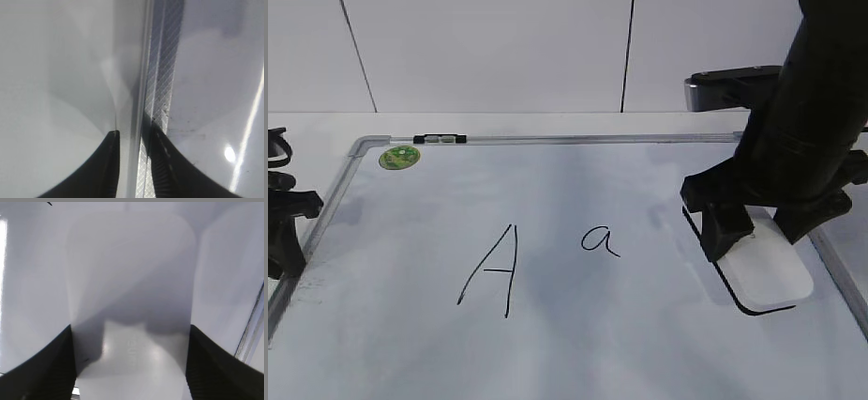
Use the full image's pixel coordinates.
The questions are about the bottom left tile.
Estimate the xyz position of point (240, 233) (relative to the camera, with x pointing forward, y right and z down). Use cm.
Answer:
(20.5, 10.8, -6.0)

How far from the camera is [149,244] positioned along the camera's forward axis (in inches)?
3.77

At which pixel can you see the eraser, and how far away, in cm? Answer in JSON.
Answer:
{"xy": [132, 284], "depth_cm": 10.0}

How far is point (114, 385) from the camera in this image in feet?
0.393

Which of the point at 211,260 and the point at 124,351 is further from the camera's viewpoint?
the point at 211,260

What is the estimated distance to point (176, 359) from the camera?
0.116 metres

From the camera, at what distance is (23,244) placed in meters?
0.215

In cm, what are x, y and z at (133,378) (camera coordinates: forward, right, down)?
(11.9, 0.0, 4.9)

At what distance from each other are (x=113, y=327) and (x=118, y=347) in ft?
0.041

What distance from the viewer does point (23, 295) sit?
232mm

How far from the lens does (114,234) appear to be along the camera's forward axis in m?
0.093

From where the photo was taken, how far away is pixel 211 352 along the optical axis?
0.282 feet

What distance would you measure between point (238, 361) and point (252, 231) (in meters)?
0.172

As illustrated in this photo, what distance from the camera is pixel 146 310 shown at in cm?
10.5

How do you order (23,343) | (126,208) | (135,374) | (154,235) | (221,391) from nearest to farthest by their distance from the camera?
(221,391) → (154,235) → (135,374) → (126,208) → (23,343)

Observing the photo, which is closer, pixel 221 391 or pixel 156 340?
pixel 221 391

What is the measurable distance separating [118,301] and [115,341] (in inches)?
0.90

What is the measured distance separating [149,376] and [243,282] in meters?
0.159
